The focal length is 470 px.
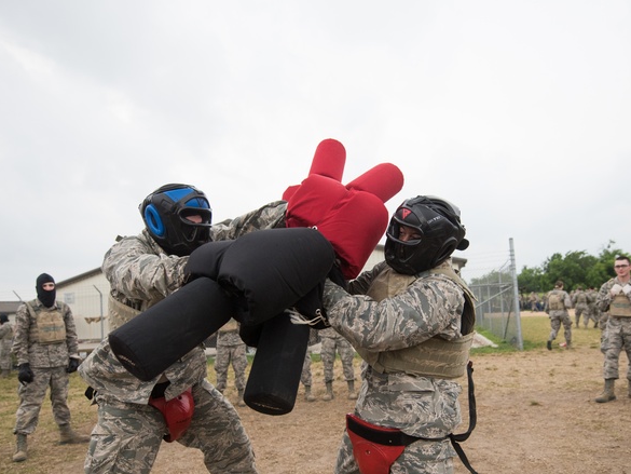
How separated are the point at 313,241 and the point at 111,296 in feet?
5.36

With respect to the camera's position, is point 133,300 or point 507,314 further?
point 507,314

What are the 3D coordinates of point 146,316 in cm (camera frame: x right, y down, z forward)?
(-63, 31, 178)

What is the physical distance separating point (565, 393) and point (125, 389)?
8402 mm

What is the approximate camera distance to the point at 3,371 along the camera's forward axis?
55.5ft

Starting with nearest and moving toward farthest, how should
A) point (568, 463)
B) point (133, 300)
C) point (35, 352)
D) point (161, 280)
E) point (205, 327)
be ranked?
point (205, 327) → point (161, 280) → point (133, 300) → point (568, 463) → point (35, 352)

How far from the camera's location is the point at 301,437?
6552 mm

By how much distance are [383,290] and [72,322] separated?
22.5 feet

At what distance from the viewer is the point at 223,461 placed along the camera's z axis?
320 centimetres

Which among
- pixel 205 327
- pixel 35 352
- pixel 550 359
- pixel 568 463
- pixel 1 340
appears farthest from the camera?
pixel 1 340

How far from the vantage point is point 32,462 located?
6.40 meters

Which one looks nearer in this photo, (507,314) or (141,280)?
(141,280)

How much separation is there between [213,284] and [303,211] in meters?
0.60

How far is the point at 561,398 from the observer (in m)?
7.93

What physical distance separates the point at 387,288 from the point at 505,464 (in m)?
3.62

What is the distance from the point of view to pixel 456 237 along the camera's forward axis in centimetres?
254

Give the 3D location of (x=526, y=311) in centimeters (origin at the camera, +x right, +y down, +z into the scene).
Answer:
(2720, 969, 5756)

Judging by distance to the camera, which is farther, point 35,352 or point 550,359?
point 550,359

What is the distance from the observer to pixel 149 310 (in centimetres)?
179

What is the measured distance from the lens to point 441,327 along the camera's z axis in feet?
7.33

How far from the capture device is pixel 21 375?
6859mm

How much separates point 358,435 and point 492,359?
12.5 m

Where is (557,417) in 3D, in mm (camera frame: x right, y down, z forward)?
(3738, 2792, 6744)
